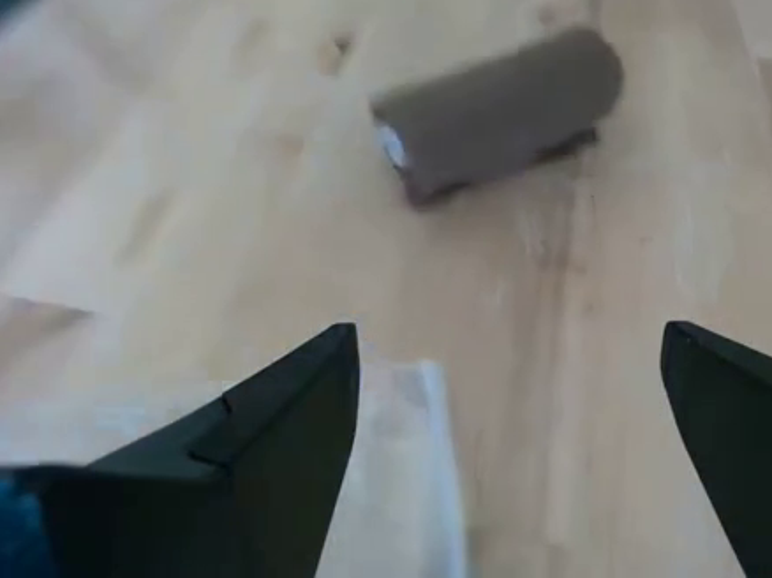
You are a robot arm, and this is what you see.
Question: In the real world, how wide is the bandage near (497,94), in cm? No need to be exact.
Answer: 5 centimetres.

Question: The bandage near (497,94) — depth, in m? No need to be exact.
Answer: 0.23 metres.

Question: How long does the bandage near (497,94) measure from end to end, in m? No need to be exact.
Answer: 0.11 metres.

